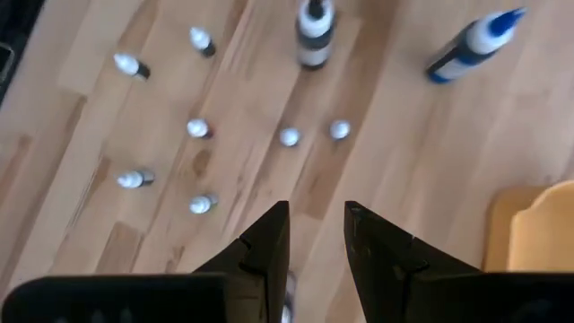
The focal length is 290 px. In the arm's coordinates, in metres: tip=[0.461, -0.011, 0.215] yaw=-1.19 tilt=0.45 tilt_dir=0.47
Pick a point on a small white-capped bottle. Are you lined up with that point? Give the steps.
Small white-capped bottle: pixel (136, 178)
Where the gripper would land: (309, 195)
Offset right in the picture ≈ -0.180 m
Offset up in the picture ≈ 0.017 m
Picture right, in the arm's axes = (cos(yaw), sin(yaw)) = (cos(-1.19), sin(-1.19)) = (0.372, -0.928)
Picture up, in the arm's axes = (-sin(yaw), cos(yaw)) = (0.928, 0.372)
Move = offset right × picture right + offset up × picture up = -0.180 × (0.372, -0.928) + 0.017 × (0.928, 0.372) = (-0.051, 0.173) m
Target = tip + move = (0.461, -0.011) + (-0.051, 0.173) = (0.410, 0.162) m
Length of the move = √((-0.051)² + 0.173²) = 0.180 m
Lined up (within 0.02 m)? 0.180 ≥ 0.02, so no
